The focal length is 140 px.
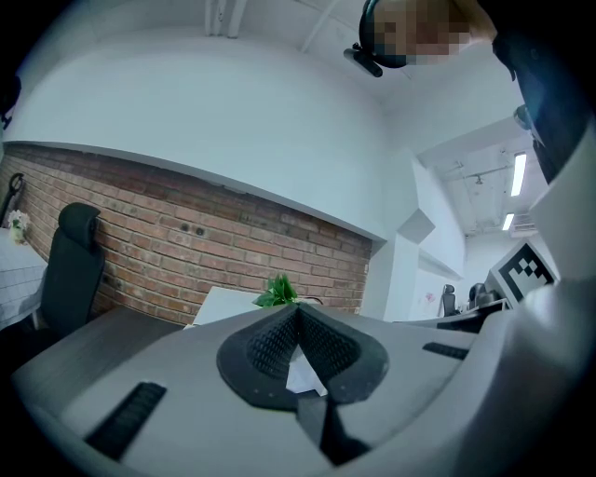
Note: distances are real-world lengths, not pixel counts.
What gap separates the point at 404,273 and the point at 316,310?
1.05 m

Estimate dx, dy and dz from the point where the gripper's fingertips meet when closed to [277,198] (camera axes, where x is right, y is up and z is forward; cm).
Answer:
(-9.7, 21.8, 48.5)

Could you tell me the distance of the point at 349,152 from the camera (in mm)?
774

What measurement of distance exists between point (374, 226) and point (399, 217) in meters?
0.20

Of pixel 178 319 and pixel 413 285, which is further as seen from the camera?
pixel 413 285

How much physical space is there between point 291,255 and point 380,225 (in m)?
0.60

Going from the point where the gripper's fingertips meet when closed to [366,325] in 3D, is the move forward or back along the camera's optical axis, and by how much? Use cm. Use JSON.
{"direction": "back", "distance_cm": 3.9}

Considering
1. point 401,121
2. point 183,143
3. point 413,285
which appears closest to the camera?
point 183,143

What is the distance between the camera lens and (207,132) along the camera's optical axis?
447mm

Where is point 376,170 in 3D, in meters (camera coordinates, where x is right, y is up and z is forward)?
(0.568, 0.474, 0.879)

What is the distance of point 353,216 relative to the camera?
0.73 m

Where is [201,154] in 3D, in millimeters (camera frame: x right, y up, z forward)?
(-374, 322, 438)

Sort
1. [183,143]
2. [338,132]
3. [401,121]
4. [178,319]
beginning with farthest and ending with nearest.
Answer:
[401,121]
[338,132]
[178,319]
[183,143]

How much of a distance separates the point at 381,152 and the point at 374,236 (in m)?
0.73

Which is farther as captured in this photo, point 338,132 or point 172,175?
point 338,132

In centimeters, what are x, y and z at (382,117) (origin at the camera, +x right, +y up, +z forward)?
(91.6, 129.1, 110.9)

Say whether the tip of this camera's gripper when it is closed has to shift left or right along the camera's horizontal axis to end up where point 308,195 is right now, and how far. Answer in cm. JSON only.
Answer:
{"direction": "right", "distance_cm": 4.2}

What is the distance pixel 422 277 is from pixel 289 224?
6.144 feet

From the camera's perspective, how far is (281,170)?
0.57 metres

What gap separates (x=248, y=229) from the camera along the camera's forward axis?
62.0cm

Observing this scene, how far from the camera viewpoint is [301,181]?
0.61m

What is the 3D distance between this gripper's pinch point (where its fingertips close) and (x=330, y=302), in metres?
0.77

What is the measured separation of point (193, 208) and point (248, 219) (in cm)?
25.2

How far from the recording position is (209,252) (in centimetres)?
54.3

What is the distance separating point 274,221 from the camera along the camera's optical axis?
67.5 centimetres

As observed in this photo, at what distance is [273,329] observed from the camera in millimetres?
76

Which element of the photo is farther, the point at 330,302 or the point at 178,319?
the point at 330,302
